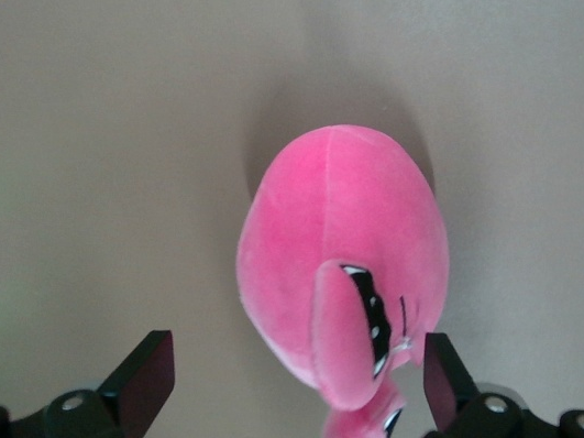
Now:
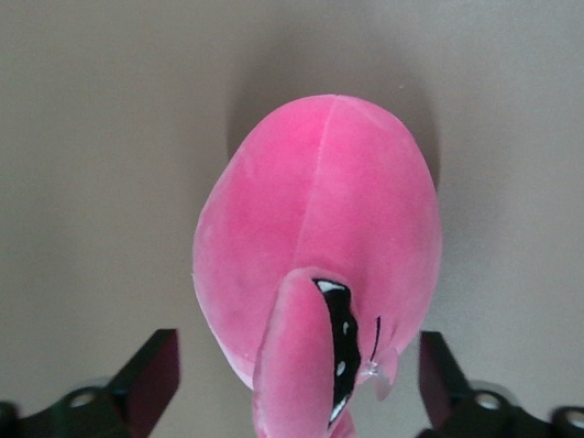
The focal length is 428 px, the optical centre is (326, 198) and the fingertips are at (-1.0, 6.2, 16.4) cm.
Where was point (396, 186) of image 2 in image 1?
[394, 188]
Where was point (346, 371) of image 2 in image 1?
[381, 334]
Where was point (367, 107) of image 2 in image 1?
[359, 130]
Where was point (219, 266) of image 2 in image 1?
[263, 281]
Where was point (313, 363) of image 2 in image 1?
[351, 324]
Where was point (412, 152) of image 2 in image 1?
[403, 159]
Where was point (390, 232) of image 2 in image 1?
[397, 225]
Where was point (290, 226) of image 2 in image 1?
[315, 235]
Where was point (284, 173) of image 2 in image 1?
[301, 195]
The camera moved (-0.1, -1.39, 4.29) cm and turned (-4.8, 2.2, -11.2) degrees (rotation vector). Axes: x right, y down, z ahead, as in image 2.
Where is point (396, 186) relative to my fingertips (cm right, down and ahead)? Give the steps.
In image 1: (394, 188)
Lens distortion: small
Corrected for the turn = (394, 188) rotated by (4.8, -2.2, 11.2) degrees = (382, 164)
Parallax in y = 164 - 186 = -22 px
Pixels from centre = 164 - 198 = -34 px
Depth = (focal length × move down - pixels from centre × move ahead) / parallax = (428 × (-1.39) - (-34) × 4.29) / (-22) = (-594.92 - (-145.86)) / (-22) = -449.06 / (-22) = 20.4 cm
Right of the camera = (x - centre x) × depth / focal length = (396 - 326) × 20.4 / 428 = 3.3 cm
Down from the camera = (y - centre y) × depth / focal length = (186 - 198) × 20.4 / 428 = -0.6 cm
From the fingertips = (right, down, depth) - fingertips = (3.3, -0.6, 20.4) - (-1.0, 6.2, 16.4) = (4.3, -6.8, 4.0) cm
Would the fingertips close on that exact spot? no
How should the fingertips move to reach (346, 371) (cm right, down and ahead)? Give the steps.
In image 1: (381, 334)
Lens distortion: small
Corrected for the turn = (381, 334) rotated by (4.8, -2.2, 11.2) degrees = (340, 302)
Parallax in y = 302 - 371 = -69 px
Pixels from centre = 302 - 198 = 104 px
Depth = (focal length × move down - pixels from centre × move ahead) / parallax = (428 × (-1.39) - 104 × 4.29) / (-69) = (-594.92 - 446.16) / (-69) = -1041.08 / (-69) = 15.1 cm
Right of the camera = (x - centre x) × depth / focal length = (346 - 326) × 15.1 / 428 = 0.7 cm
Down from the camera = (y - centre y) × depth / focal length = (371 - 198) × 15.1 / 428 = 6.1 cm
From the fingertips = (right, down, depth) - fingertips = (0.7, 6.1, 15.1) - (-1.0, 6.2, 16.4) = (1.7, -0.1, -1.3) cm
Would the fingertips close on that exact spot? yes
